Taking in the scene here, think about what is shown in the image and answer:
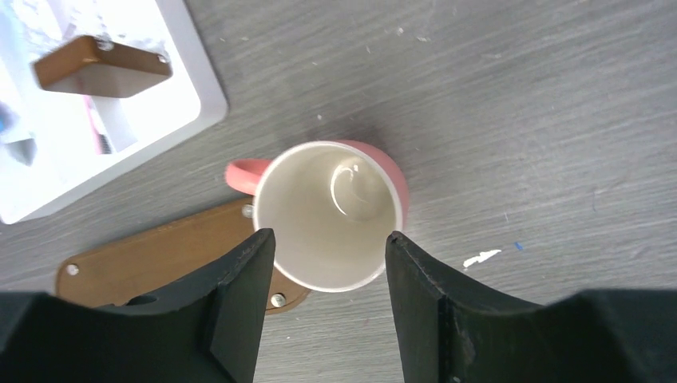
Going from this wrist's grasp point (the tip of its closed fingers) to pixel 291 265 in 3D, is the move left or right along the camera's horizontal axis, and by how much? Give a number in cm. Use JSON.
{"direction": "left", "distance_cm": 2.1}

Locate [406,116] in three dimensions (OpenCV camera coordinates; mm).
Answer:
(54, -60, 258)

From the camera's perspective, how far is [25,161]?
0.369 m

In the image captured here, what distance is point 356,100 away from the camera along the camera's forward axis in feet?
0.875

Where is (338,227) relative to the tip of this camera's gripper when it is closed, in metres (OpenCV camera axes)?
(0.006, 0.006, 0.115)

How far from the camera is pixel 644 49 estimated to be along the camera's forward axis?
8.33 inches

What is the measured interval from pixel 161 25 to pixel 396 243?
252mm

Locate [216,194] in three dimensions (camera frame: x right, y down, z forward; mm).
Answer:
(-108, -1, 317)

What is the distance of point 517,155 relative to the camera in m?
0.242

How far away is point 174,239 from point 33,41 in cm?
24.5

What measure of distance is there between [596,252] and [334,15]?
25.5 cm

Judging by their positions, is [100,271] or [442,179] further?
[100,271]

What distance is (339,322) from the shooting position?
0.305m

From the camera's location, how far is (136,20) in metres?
0.302

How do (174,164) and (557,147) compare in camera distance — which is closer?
(557,147)

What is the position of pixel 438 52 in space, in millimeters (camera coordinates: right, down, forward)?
(74, -102, 244)

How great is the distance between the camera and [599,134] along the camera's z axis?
0.740 feet

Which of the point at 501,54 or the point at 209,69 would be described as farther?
the point at 209,69

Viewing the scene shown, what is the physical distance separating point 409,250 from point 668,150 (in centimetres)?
21.9

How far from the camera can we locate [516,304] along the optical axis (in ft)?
0.236

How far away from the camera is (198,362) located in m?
0.069

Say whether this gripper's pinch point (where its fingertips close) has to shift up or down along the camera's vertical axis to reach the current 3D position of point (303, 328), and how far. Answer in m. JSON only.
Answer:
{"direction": "down", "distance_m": 0.104}

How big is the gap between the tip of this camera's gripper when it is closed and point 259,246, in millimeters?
36

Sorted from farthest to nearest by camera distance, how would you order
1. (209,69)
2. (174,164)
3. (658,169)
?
(174,164)
(209,69)
(658,169)

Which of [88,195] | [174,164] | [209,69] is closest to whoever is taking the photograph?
[209,69]

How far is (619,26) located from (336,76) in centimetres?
18.5

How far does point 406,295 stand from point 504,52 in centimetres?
20.3
